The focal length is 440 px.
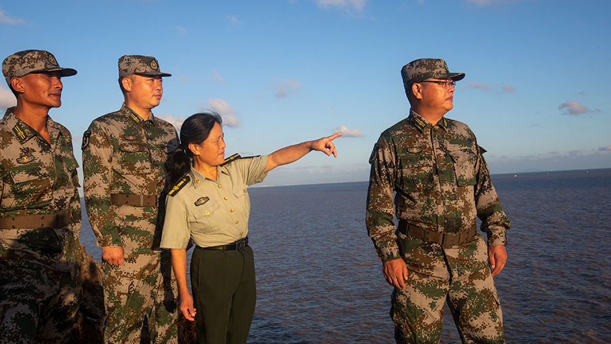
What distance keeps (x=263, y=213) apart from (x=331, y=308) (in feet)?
114

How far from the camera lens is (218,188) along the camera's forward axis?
12.0 feet

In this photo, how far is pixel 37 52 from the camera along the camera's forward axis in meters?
3.85

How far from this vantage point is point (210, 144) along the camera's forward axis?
141 inches

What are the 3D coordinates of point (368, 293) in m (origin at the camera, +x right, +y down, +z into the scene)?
(1.67, 3.26, 11.70)

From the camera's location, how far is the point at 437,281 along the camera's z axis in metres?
3.78

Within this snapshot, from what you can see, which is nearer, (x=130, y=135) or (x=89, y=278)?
(x=130, y=135)

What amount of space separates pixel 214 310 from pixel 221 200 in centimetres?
87

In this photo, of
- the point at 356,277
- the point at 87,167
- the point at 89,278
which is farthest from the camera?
the point at 356,277

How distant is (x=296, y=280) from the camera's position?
532 inches

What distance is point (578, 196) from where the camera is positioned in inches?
1780

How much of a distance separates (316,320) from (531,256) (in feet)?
30.8

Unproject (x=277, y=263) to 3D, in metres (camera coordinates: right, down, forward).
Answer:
(-1.03, 3.42, 16.32)

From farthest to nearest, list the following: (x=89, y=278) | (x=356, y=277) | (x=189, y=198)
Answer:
(x=356, y=277) > (x=89, y=278) > (x=189, y=198)

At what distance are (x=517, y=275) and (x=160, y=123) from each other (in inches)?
457

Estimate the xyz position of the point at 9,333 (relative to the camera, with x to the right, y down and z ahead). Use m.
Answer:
(-2.16, 1.18, 3.13)

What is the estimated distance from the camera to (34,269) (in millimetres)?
3476

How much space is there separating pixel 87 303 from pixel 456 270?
7253 mm

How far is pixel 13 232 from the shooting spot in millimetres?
3530

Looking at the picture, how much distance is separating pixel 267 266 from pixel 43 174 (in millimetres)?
12549

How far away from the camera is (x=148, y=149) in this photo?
446cm

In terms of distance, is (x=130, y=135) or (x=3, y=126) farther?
(x=130, y=135)
